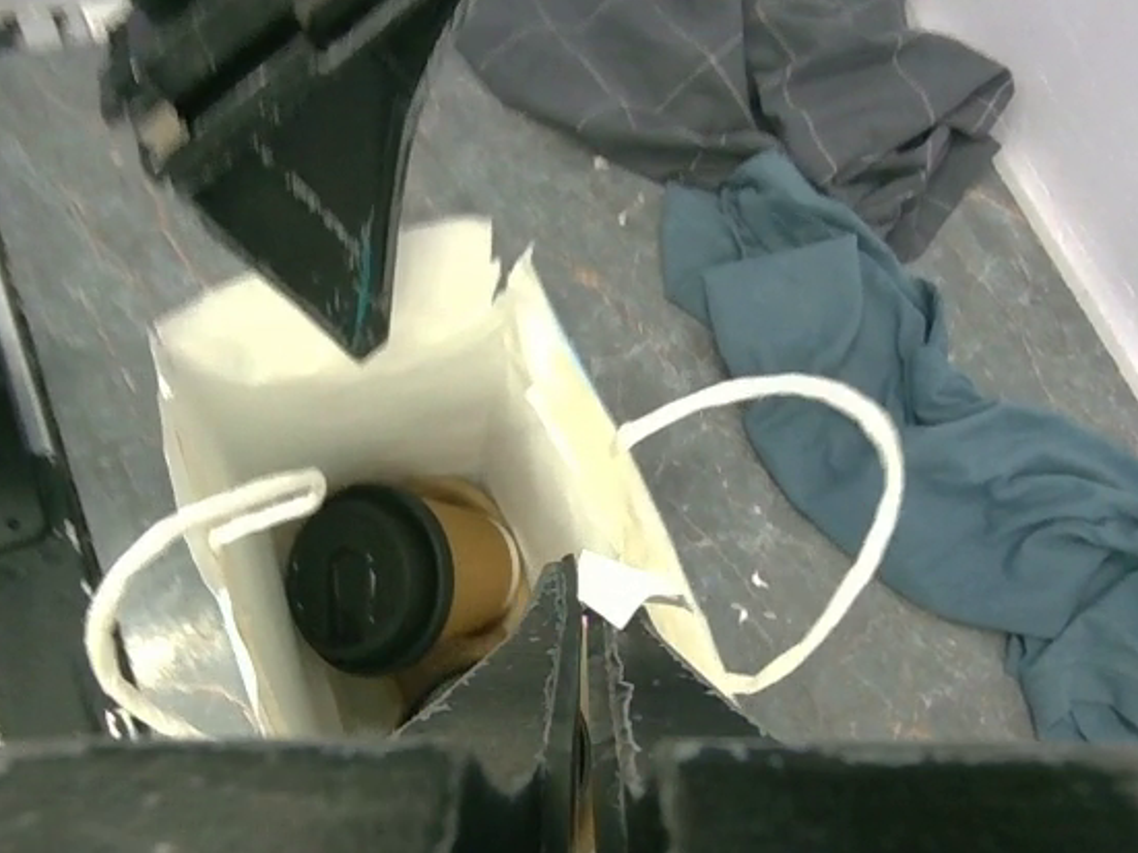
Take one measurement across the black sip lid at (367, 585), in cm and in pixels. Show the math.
Real span ≈ 8.4 cm
Endpoints: (367, 486), (367, 674)
Apparent span = 674 - 486 = 188 px
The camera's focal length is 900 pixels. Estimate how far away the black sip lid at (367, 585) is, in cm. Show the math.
Distance from the camera = focal length * real span / apparent span = 900 * 8.4 / 188 = 40.2 cm
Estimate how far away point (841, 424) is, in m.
0.590
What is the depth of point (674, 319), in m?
0.609
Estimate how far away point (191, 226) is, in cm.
56.0
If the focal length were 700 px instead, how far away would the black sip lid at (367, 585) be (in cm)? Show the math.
Distance from the camera = focal length * real span / apparent span = 700 * 8.4 / 188 = 31.3 cm
